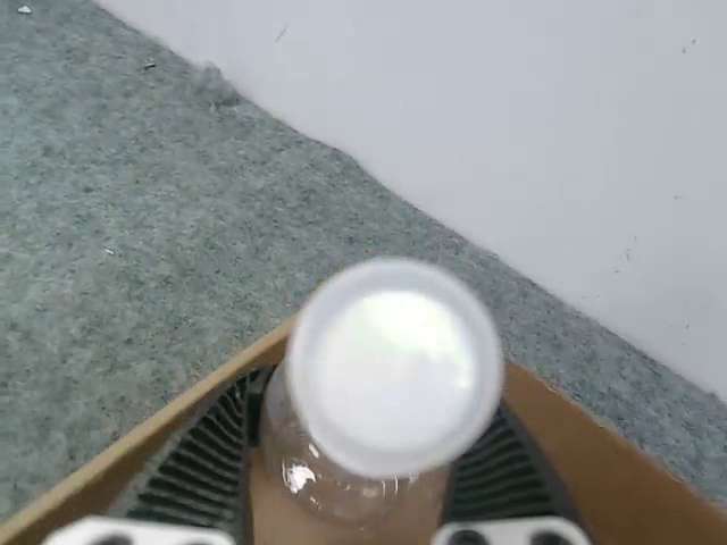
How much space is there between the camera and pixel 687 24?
0.18m

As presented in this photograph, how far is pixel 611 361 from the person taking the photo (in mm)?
255

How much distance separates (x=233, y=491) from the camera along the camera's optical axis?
0.285 feet

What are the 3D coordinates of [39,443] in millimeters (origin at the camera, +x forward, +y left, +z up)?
(170, 111, -57)

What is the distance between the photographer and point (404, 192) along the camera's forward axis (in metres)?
0.30

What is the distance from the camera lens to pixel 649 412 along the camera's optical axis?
23.9 centimetres

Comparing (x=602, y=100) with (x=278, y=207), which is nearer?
(x=602, y=100)

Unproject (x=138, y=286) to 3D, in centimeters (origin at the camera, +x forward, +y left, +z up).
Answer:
(22.0, 10.1, -0.6)

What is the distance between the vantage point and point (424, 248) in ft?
0.92

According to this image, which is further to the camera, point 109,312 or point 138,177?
point 138,177

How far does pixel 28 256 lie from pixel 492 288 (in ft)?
0.71

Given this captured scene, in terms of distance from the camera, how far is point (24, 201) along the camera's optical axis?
0.24 metres

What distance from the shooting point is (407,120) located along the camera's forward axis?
275 mm

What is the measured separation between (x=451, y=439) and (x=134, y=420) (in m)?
0.14

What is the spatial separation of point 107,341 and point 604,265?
225mm

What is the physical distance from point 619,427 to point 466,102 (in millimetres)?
166

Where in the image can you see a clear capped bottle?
(392,363)
